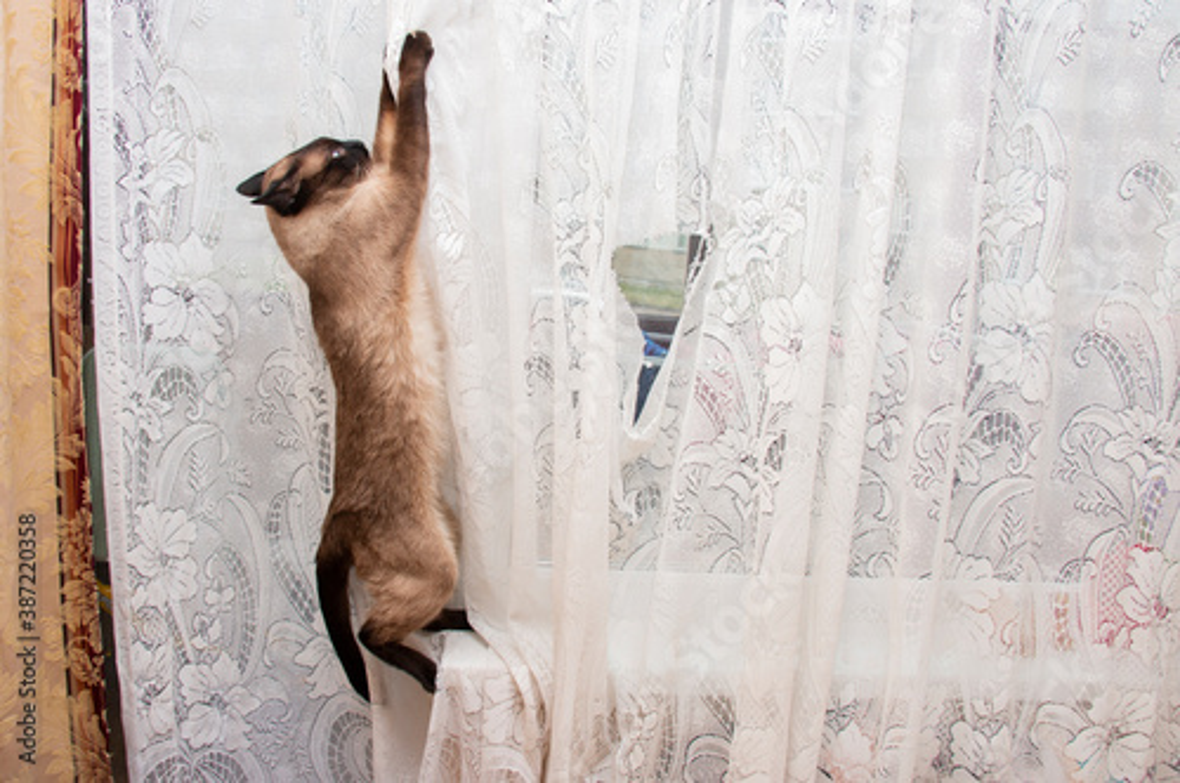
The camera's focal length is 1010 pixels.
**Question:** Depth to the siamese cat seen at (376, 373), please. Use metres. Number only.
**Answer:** 1.040

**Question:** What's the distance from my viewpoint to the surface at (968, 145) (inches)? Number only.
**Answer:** 39.2

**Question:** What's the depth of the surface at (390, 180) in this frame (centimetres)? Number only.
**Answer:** 103.1

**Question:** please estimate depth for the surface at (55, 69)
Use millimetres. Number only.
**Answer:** 1088

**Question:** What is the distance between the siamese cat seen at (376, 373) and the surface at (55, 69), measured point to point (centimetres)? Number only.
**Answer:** 48.9

